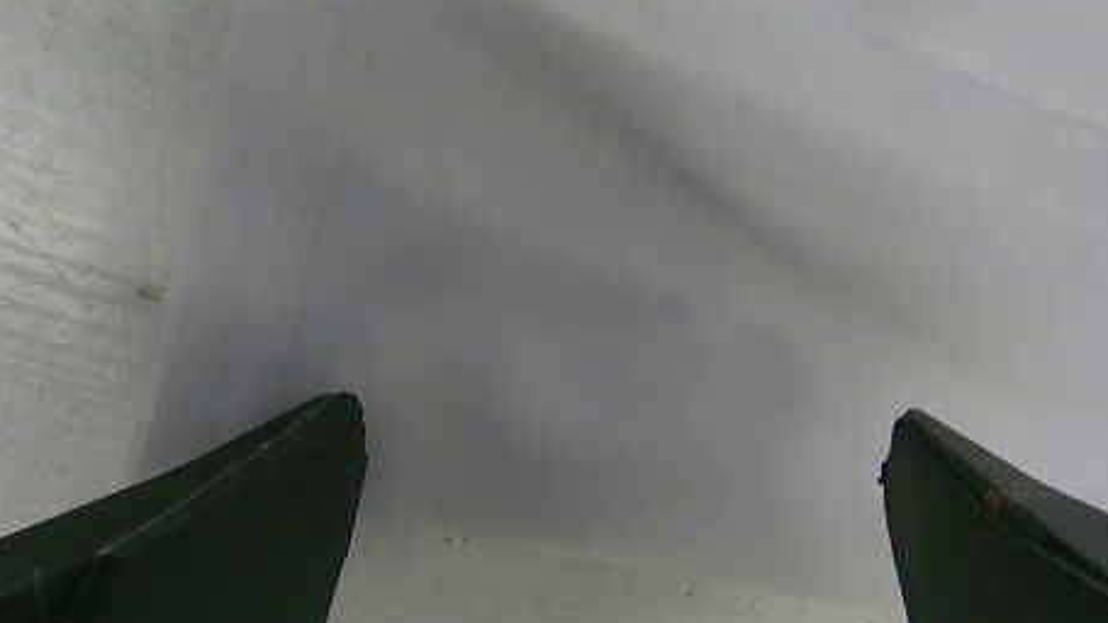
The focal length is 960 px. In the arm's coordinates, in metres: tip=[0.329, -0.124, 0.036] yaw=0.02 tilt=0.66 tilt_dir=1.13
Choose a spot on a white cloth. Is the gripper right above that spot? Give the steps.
White cloth: pixel (724, 96)
Going straight down, the gripper lands at: (583, 374)
Error right in the picture ≈ 0.025 m
Error up in the picture ≈ 0.049 m
Picture right, in the arm's axes = (cos(yaw), sin(yaw)) = (cos(0.02), sin(0.02)) = (1.000, 0.020)
Picture up, in the arm's axes = (-sin(yaw), cos(yaw)) = (-0.020, 1.000)
Move = error right × picture right + error up × picture up = 0.025 × (1.000, 0.020) + 0.049 × (-0.020, 1.000) = (0.024, 0.050) m
Target = tip + move = (0.329, -0.124) + (0.024, 0.050) = (0.353, -0.074) m
Distance to move = √(0.024² + 0.050²) = 0.055 m
Lined up (within 0.02 m)? 0.055 ≥ 0.02, so no
